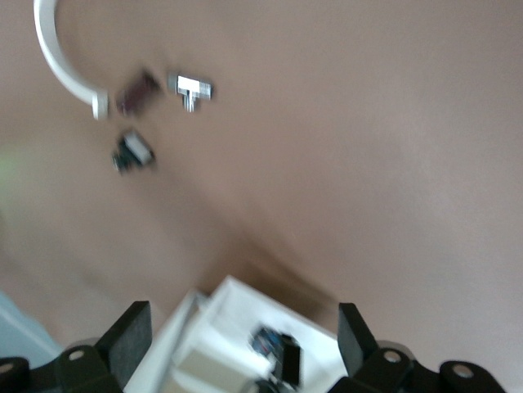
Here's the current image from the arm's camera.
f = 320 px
the white curved clamp distance from fingertips:
41.0 centimeters
